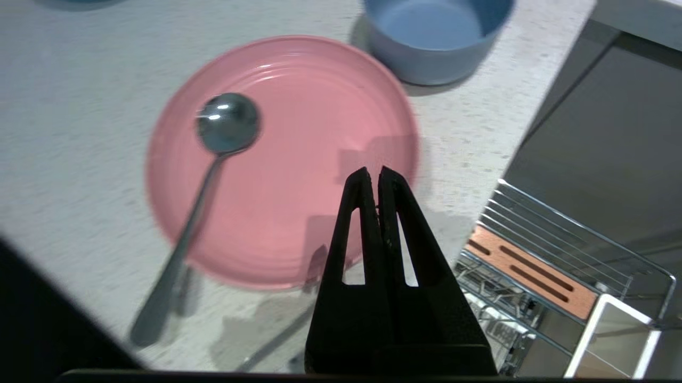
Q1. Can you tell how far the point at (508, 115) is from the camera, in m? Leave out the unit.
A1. 0.277

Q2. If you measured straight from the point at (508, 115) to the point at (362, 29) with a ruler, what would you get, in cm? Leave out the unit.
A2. 14.8

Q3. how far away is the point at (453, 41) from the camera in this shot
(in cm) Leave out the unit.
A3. 28.7

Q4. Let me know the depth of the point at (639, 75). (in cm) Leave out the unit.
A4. 36.9

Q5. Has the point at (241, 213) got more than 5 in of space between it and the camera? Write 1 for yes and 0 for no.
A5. 1

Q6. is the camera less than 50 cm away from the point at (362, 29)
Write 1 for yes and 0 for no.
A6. 1

